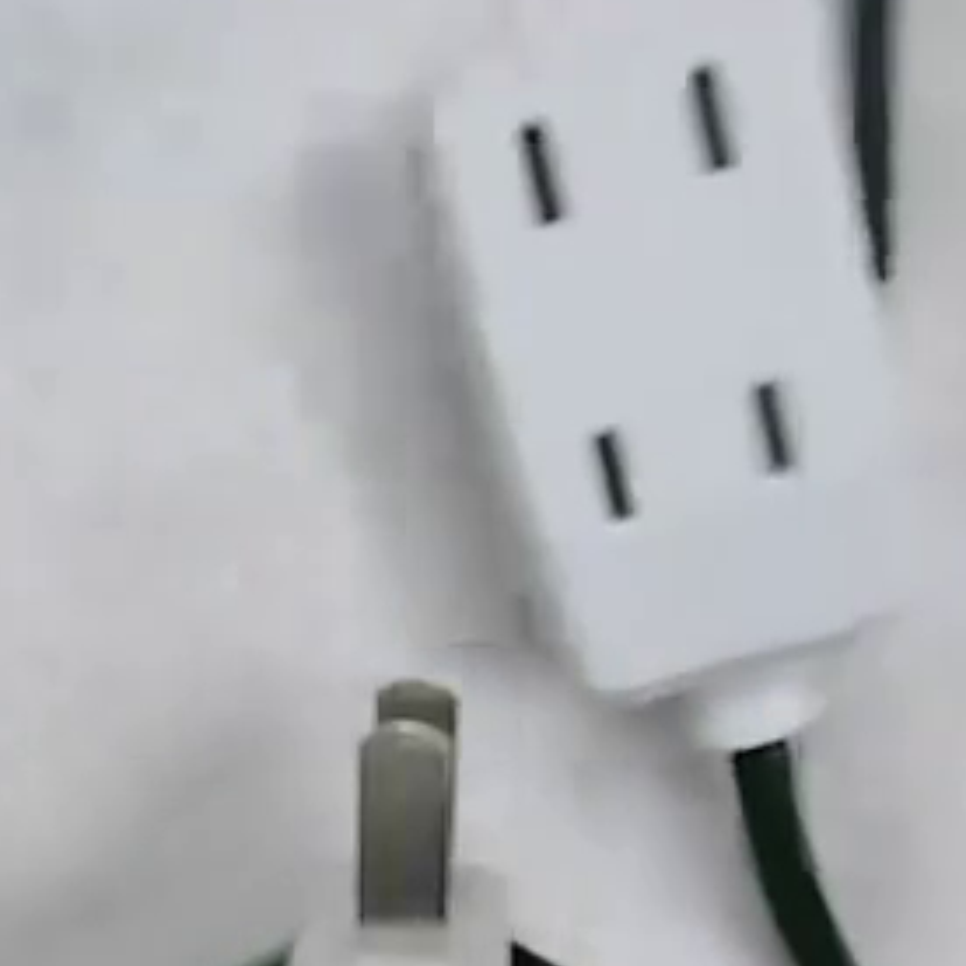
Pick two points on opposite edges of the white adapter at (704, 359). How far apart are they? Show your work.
Real size ≈ 3.2 cm
Endpoints: (483, 393), (881, 333)
Apparent size = √((881 - 483)² + (393 - 333)²) = 402 px
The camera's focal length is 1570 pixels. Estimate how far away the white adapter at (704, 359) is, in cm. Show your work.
Distance = focal length × real size / apparent size = 1570 × 3.2 / 402 = 12.5 cm
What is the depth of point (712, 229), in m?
0.123
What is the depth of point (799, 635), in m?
0.130
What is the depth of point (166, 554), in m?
0.154
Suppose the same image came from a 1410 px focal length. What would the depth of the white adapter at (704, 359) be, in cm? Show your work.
Distance = focal length × real size / apparent size = 1410 × 3.2 / 402 = 11.2 cm
